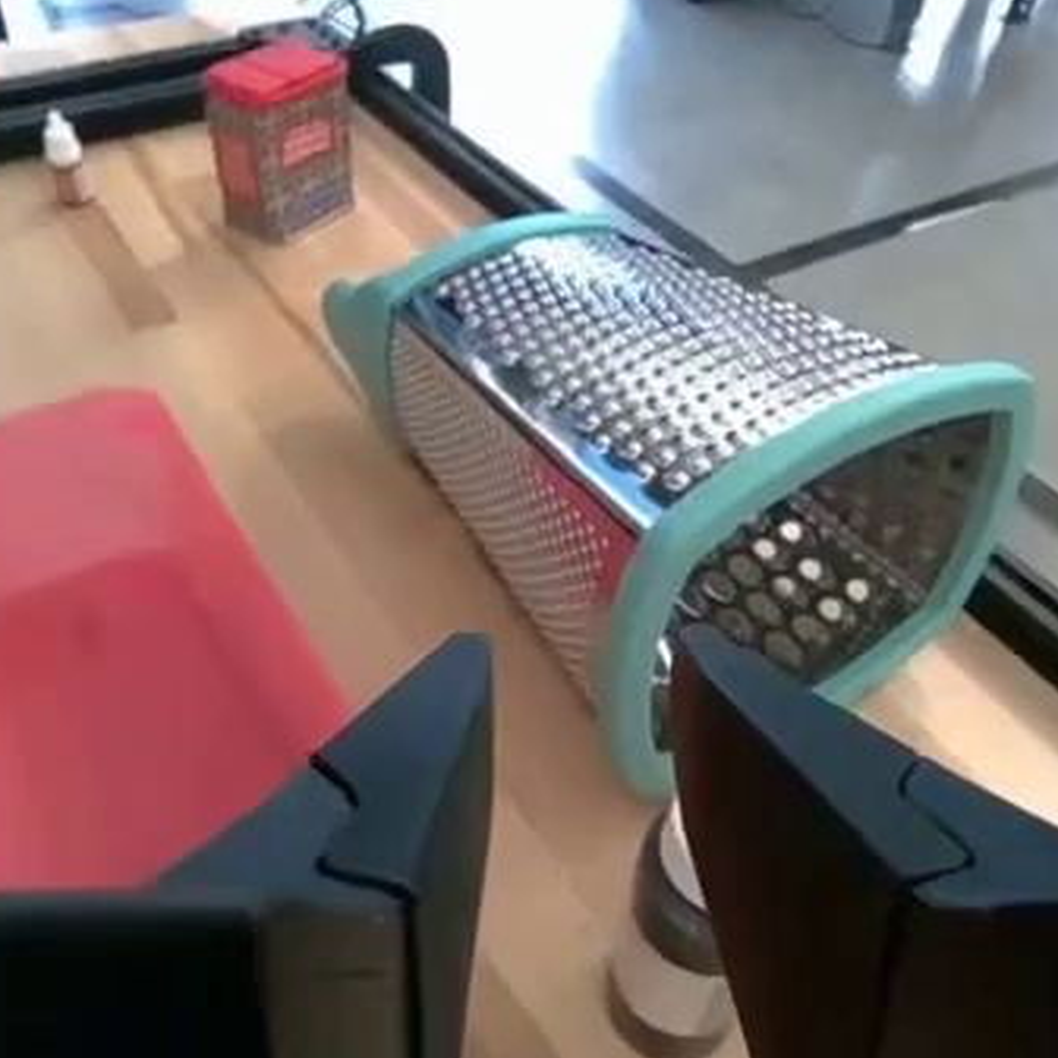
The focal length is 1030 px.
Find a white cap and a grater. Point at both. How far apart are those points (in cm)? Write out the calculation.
White cap: pixel (58, 136), depth ≈ 53.7 cm
Grater: pixel (710, 464), depth ≈ 25.6 cm
Offset in the image plane ≈ 34.1 cm
Depth offset = 53.7 - 25.6 = 28.1 cm
Total distance = √(offset in the image plane² + depth offset²) = √(34.1² + 28.1²) = 44.2 cm
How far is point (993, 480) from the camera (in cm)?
31.1
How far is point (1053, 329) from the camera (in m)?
2.089
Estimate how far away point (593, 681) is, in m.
0.292
